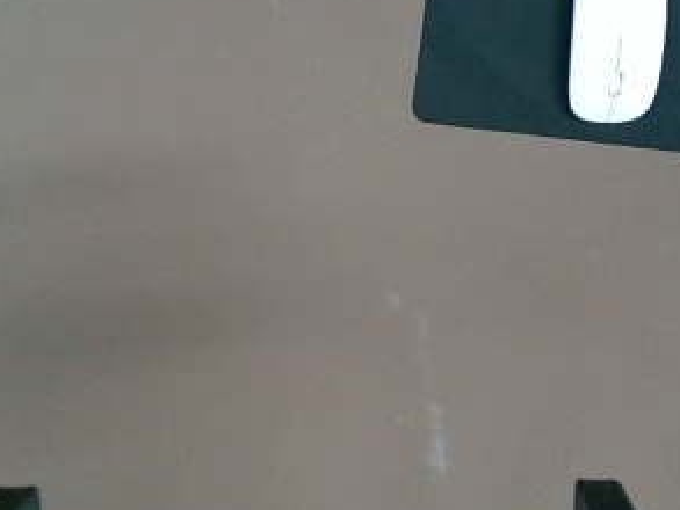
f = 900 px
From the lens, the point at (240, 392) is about 0.635 m away.
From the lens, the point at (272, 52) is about 0.561 m away.
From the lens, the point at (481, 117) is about 0.575 m away.
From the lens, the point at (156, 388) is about 0.633 m away.
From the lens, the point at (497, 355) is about 0.627 m away.
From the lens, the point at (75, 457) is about 0.650 m away.
